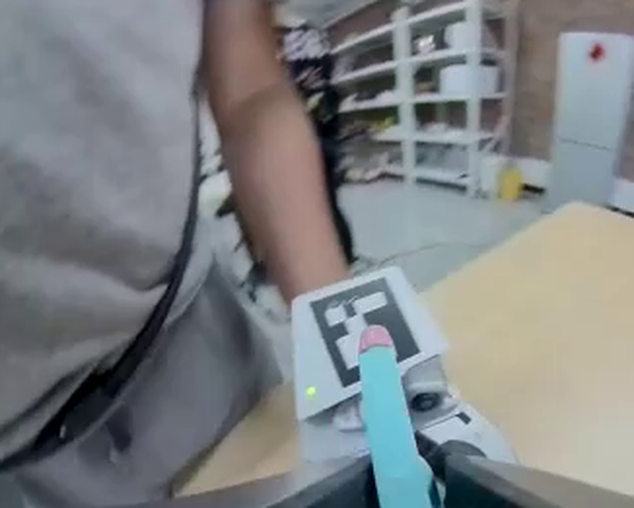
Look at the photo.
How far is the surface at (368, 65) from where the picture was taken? about 14.0 feet
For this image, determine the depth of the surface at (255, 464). about 0.9 feet
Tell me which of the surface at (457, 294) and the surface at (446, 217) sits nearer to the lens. the surface at (457, 294)
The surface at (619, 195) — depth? about 5.9 feet
